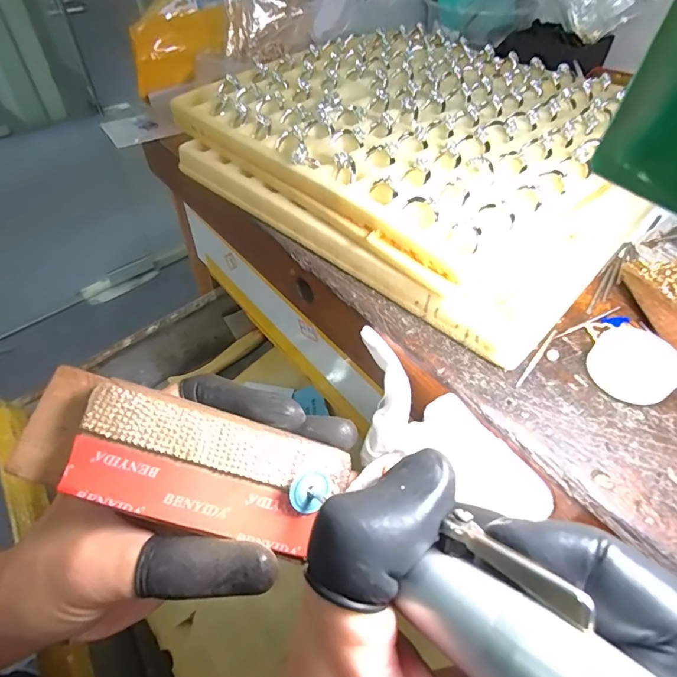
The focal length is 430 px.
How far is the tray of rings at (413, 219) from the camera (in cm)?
28.8
